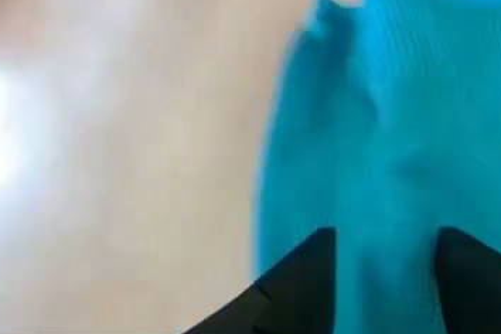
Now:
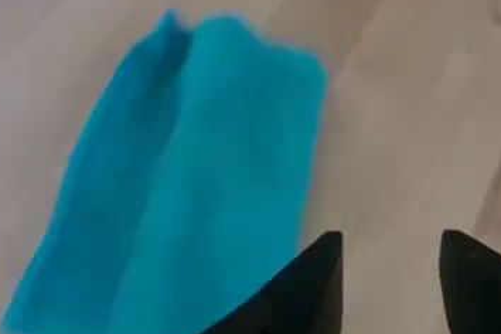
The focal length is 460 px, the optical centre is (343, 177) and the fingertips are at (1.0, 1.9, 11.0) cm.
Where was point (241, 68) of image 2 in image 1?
[428, 28]
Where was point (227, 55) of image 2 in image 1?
[406, 17]
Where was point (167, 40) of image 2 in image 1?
[329, 21]
